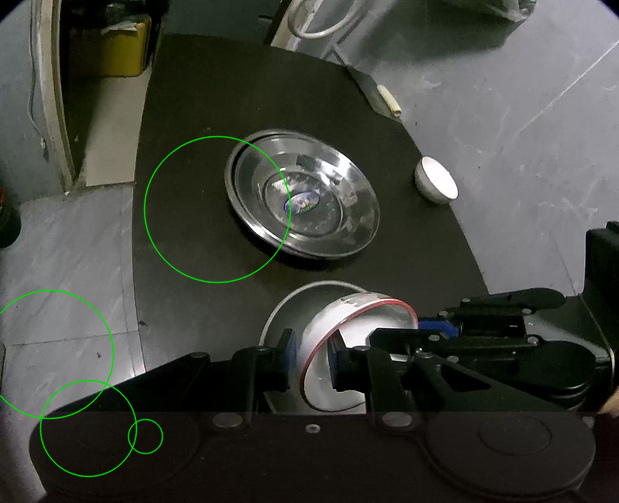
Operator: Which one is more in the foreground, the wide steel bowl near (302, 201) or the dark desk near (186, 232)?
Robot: The dark desk.
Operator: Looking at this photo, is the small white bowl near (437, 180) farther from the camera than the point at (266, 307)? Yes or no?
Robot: Yes.
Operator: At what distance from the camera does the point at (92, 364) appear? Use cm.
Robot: 65.6 cm.
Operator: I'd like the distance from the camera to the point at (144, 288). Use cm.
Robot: 19.5 cm.
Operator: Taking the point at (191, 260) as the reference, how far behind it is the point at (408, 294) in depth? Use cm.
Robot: 9.8 cm.
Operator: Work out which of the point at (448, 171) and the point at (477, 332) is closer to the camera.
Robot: The point at (477, 332).
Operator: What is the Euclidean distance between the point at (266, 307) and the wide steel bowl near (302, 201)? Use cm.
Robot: 12.0 cm.
